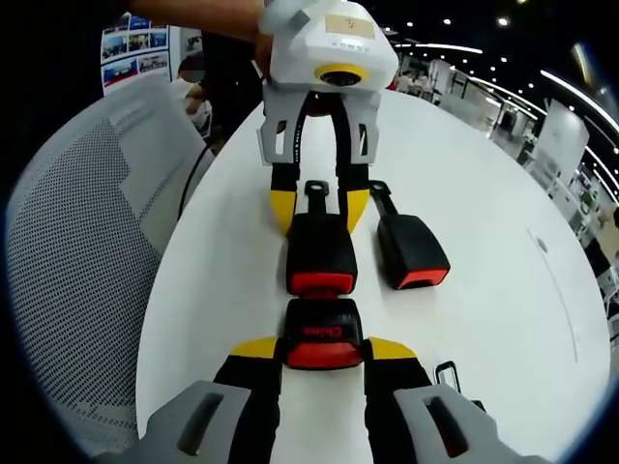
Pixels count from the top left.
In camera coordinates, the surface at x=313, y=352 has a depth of 10.6 cm.
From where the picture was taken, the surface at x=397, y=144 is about 38.2 cm away.
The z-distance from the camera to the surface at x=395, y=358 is 7.8 cm.
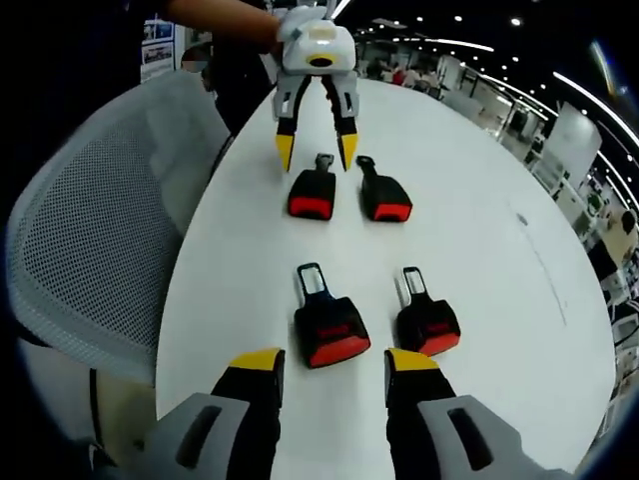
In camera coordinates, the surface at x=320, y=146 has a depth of 36.0 cm.
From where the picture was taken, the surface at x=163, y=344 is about 13.9 cm away.
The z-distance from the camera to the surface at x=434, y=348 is 14.4 cm.
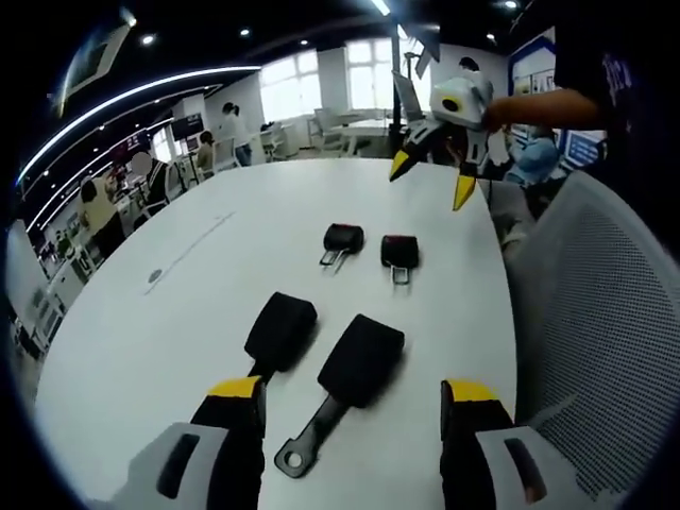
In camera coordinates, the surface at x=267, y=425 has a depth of 15.7 cm.
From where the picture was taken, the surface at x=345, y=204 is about 43.8 cm away.
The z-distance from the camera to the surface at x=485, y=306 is 23.0 cm.
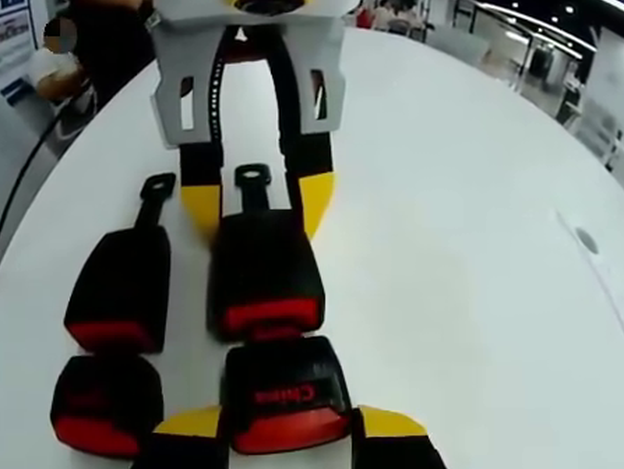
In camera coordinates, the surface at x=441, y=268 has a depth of 19.2 cm.
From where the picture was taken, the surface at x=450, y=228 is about 22.1 cm away.
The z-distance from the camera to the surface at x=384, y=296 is 17.1 cm.
